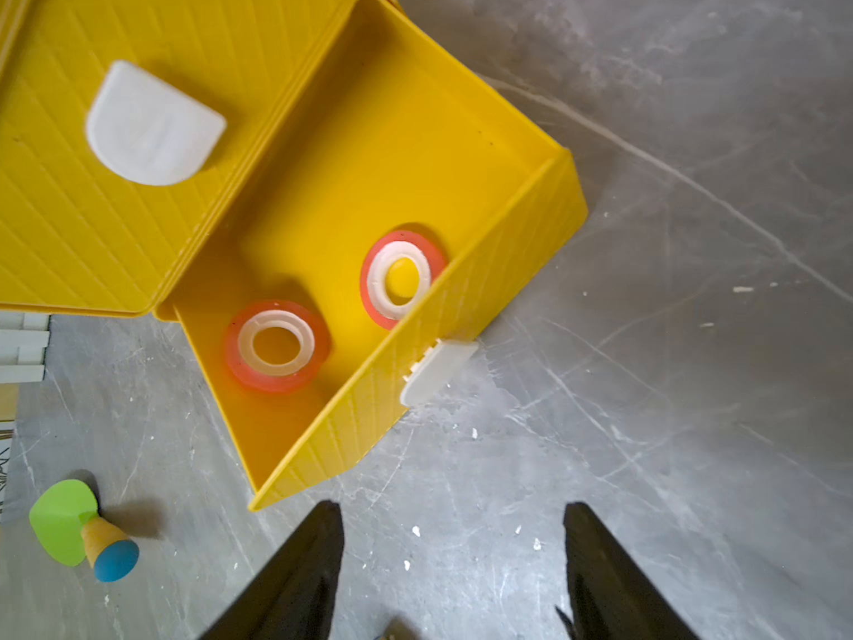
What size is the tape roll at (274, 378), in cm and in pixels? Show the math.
Real size: about 5.5 cm
Edges: (232, 320), (317, 372)
Size in the image = sqrt((317 - 232)^2 + (372 - 320)^2) = 100 px
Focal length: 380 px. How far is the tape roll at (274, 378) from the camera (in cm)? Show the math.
Distance = focal length * real size / size in the image = 380 * 5.5 / 100 = 20.9 cm
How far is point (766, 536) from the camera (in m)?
0.14
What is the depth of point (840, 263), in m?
0.13
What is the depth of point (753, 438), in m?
0.14
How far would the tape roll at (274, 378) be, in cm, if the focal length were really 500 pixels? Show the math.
Distance = focal length * real size / size in the image = 500 * 5.5 / 100 = 27.5 cm
